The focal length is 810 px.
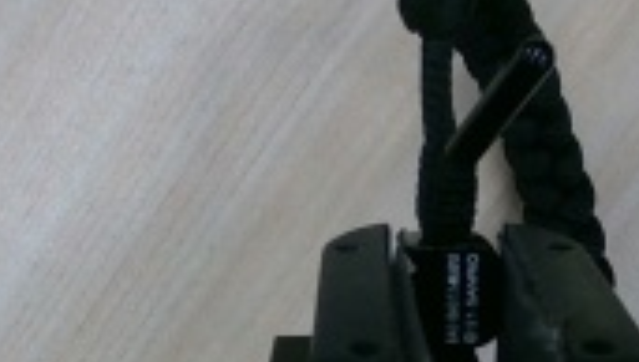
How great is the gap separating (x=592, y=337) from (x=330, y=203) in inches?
3.20

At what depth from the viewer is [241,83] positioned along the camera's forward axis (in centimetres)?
15.2

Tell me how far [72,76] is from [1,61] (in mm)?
13

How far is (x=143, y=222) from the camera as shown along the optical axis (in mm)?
154

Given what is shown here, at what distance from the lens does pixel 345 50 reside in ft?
0.496

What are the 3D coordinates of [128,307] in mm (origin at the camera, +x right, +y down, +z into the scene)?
(-36, 24, 155)

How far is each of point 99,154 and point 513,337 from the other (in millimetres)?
91

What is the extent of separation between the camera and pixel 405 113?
0.497ft

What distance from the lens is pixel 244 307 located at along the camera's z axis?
0.507 feet

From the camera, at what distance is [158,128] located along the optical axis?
0.502ft

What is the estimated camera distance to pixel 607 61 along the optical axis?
0.150 metres

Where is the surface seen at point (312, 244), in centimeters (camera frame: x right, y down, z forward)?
(-0.1, 1.2, 15.3)

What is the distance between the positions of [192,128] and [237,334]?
4.0cm

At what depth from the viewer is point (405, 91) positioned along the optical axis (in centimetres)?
15.1

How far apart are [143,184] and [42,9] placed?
0.036 m

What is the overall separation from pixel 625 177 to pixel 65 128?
0.105 m

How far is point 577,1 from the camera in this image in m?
0.150

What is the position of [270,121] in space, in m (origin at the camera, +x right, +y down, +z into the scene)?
(-0.009, -0.011, 0.152)
